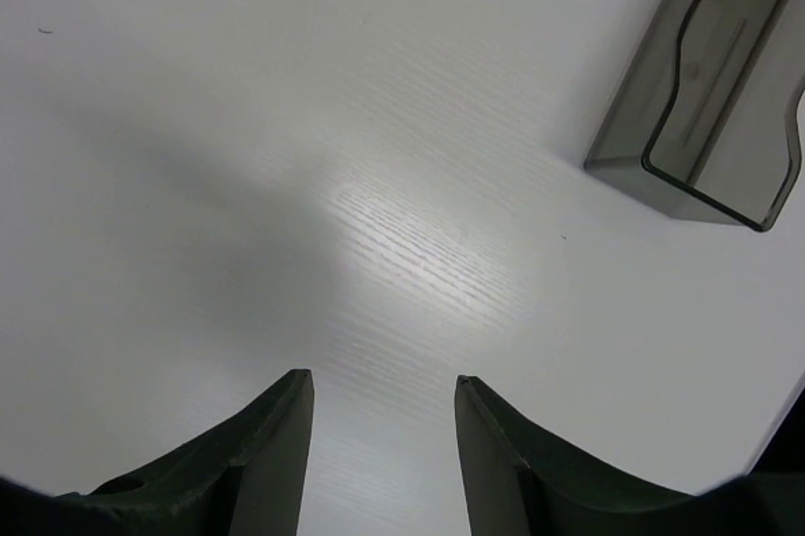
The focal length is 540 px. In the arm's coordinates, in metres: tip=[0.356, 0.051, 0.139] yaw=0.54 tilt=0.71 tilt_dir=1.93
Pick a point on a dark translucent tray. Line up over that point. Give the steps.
Dark translucent tray: pixel (699, 141)
Where the gripper would land: (338, 304)
Offset right in the picture ≈ 0.213 m
Offset up in the picture ≈ 0.091 m
Picture right, in the arm's axes = (cos(yaw), sin(yaw)) = (cos(0.54), sin(0.54)) = (0.858, 0.514)
Picture up, in the arm's axes = (-sin(yaw), cos(yaw)) = (-0.514, 0.858)
Move = offset right · picture right + offset up · picture up = 0.213 · (0.858, 0.514) + 0.091 · (-0.514, 0.858) = (0.136, 0.188) m
Goal = tip + move = (0.356, 0.051) + (0.136, 0.188) = (0.492, 0.239) m
Length of the move = √(0.136² + 0.188²) = 0.232 m
Lined up to begin with (within 0.02 m)? 0.232 ≥ 0.02, so no
